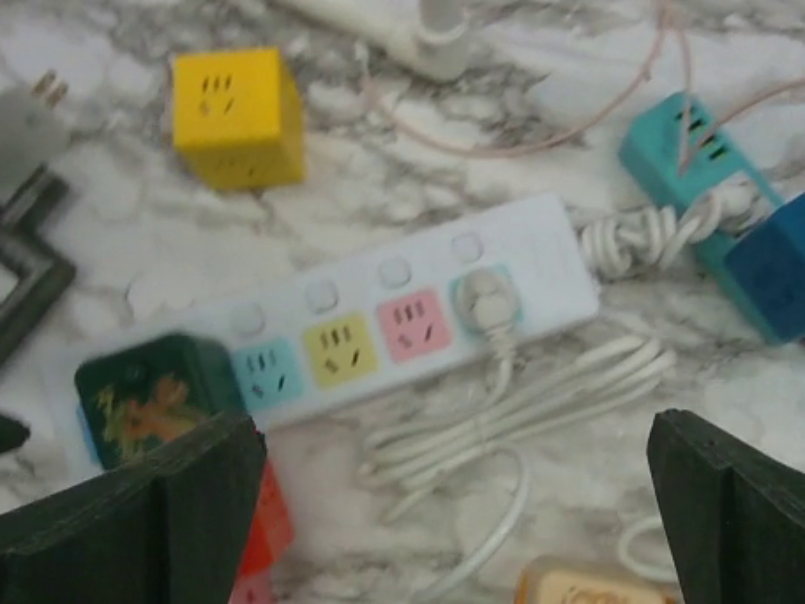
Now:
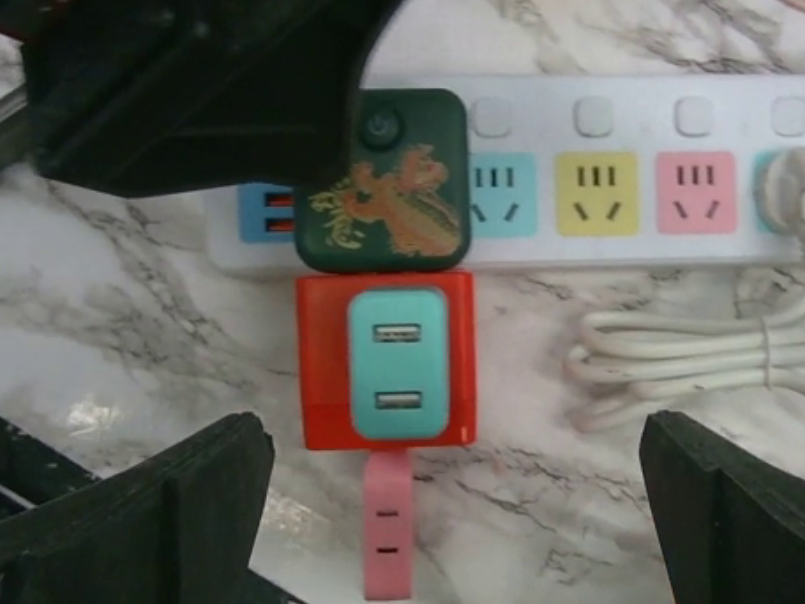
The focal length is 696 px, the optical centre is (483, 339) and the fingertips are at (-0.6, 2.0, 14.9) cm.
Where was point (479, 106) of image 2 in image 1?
[235, 314]
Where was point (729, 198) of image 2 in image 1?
[439, 320]
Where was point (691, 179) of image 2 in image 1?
[406, 316]
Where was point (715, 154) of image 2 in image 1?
[419, 292]
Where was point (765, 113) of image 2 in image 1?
[447, 252]
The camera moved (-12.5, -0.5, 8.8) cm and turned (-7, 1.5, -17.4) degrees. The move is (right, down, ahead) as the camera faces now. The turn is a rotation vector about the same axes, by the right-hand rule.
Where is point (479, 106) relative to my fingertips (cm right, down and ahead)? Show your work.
In image 1: (235, 314)
Lens distortion: small
Corrected for the turn = (235, 314) rotated by (7, -1.5, 17.4) degrees = (242, 150)
Shift in x = 242 - 479 = -237 px
Pixels from centre = 242 - 483 = -241 px
Depth = (focal length · move right - pixels from centre · move ahead) / shift = (696 · (-12.5) - (-241) · 8.8) / (-237) = (-8700 - (-2120.8)) / (-237) = -6579.2 / (-237) = 27.8 cm
Right of the camera = (x - centre x) · depth / focal length = (479 - 483) · 27.8 / 696 = -0.2 cm
Down from the camera = (y - centre y) · depth / focal length = (106 - 339) · 27.8 / 696 = -9.3 cm
From the fingertips = (right, down, depth) - fingertips = (-0.2, -9.3, 27.8) - (-0.6, 2.0, 14.9) = (0.4, -11.3, 12.9) cm
Would the fingertips close on that exact spot? no
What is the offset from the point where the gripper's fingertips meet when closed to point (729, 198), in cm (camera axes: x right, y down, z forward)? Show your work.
In image 1: (439, 320)
Lens distortion: small
Corrected for the turn = (439, 320) rotated by (7, -1.5, 17.4) degrees = (441, 220)
Shift in x = 441 - 729 = -288 px
Pixels from centre = 441 - 483 = -42 px
Depth = (focal length · move right - pixels from centre · move ahead) / shift = (696 · (-12.5) - (-42) · 8.8) / (-288) = (-8700 - (-369.6)) / (-288) = -8330.4 / (-288) = 28.9 cm
Right of the camera = (x - centre x) · depth / focal length = (729 - 483) · 28.9 / 696 = 10.2 cm
Down from the camera = (y - centre y) · depth / focal length = (198 - 339) · 28.9 / 696 = -5.9 cm
From the fingertips = (right, down, depth) - fingertips = (10.2, -5.9, 28.9) - (-0.6, 2.0, 14.9) = (10.8, -7.9, 14.0) cm
Would the fingertips close on that exact spot? no
